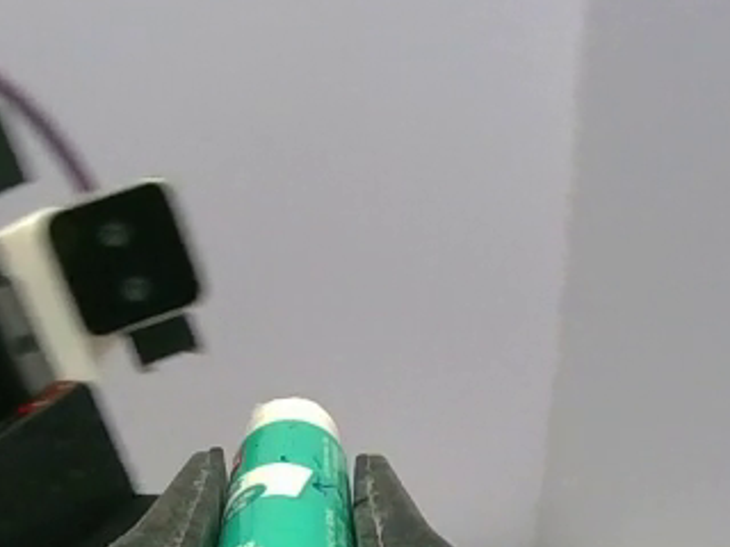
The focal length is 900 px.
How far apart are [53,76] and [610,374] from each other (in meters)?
0.501

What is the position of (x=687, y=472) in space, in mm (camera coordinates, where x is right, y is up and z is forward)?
(253, -157, 696)

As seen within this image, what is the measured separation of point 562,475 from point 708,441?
0.640 ft

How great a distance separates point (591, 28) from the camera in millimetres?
756

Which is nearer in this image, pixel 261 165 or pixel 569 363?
pixel 261 165

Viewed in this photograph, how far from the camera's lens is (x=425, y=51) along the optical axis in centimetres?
70.2

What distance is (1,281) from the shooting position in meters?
0.246

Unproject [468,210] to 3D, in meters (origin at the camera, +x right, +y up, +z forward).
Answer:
(0.086, 0.050, 0.755)

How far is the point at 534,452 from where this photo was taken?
2.803 feet

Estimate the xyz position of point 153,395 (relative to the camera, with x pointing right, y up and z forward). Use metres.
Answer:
(-0.162, -0.094, 0.675)

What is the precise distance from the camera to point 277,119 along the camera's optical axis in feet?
2.187

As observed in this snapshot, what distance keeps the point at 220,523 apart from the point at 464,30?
64.0 centimetres

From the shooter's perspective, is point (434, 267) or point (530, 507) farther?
point (530, 507)

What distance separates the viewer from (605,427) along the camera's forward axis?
30.79 inches

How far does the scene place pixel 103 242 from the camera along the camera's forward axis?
0.892 ft

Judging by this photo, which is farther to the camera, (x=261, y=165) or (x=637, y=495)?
(x=637, y=495)

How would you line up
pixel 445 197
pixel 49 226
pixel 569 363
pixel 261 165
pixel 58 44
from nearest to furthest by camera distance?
pixel 49 226 < pixel 58 44 < pixel 261 165 < pixel 445 197 < pixel 569 363

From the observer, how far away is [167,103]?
63.0cm

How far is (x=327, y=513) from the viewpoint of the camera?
0.120 metres

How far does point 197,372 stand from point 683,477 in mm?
391

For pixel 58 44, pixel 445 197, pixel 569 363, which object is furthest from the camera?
pixel 569 363

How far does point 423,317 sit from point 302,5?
0.883ft

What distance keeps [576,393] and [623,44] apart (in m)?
0.302
